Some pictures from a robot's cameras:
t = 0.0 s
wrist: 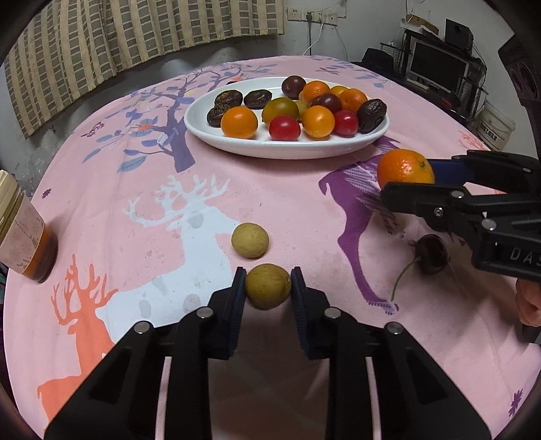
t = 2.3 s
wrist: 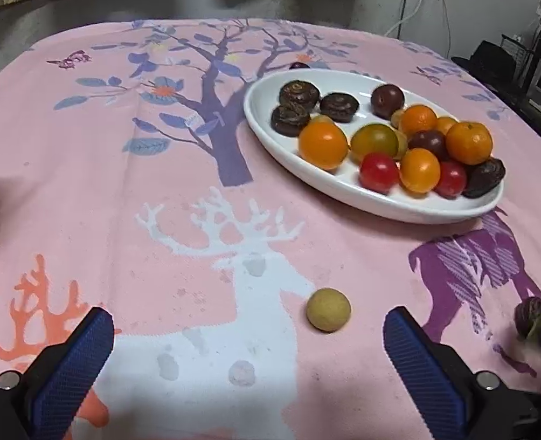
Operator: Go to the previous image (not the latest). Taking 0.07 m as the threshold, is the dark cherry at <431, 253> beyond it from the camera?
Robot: yes
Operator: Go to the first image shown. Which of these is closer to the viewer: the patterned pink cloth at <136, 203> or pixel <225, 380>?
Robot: pixel <225, 380>
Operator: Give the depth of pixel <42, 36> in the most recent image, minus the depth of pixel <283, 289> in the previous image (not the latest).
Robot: 0.649 m
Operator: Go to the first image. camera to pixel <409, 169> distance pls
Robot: roughly 0.100 m
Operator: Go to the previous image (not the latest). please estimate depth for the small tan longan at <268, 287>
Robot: roughly 0.104 m
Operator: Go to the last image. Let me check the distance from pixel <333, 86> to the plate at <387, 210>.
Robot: roughly 0.222 m
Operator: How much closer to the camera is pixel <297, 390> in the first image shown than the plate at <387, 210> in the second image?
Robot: 0.120 m
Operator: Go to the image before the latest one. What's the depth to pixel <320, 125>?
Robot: roughly 0.187 m
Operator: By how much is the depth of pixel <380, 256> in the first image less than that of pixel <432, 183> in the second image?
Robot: 0.109 m
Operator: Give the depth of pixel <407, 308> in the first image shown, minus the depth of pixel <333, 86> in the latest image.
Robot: -0.260 m
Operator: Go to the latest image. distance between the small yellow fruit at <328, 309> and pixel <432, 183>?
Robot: roughly 0.146 m
